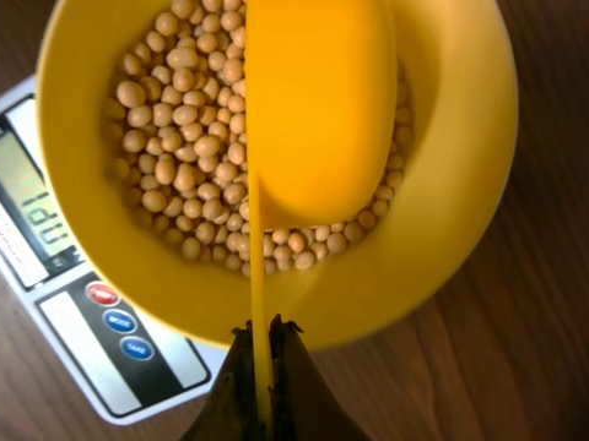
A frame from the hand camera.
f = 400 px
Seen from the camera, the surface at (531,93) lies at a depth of 190 millimeters.
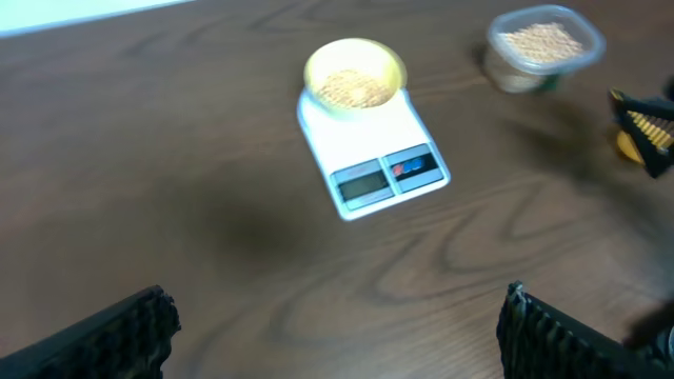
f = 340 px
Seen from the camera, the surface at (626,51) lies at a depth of 616 millimeters.
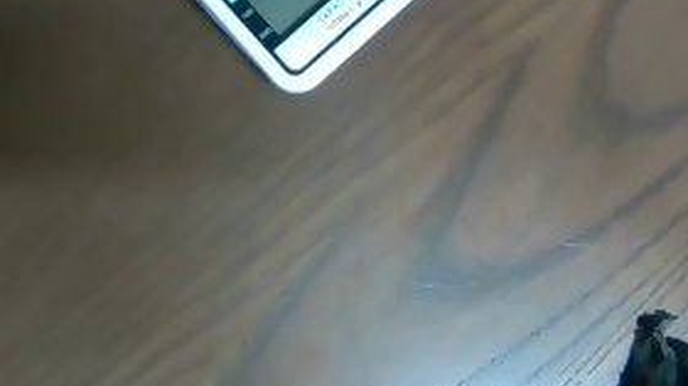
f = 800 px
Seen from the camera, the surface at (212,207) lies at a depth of 316 millimeters.
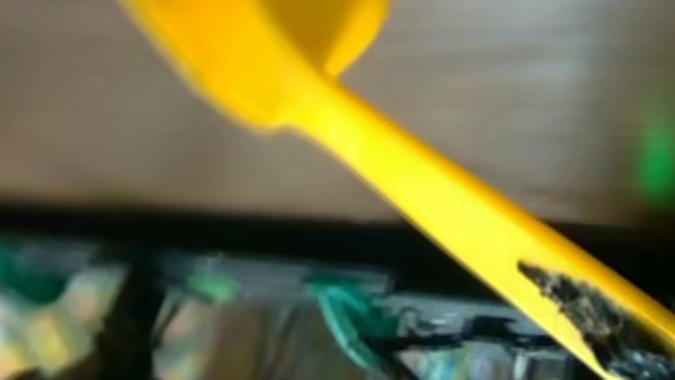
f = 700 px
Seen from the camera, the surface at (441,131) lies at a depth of 204 millimeters.
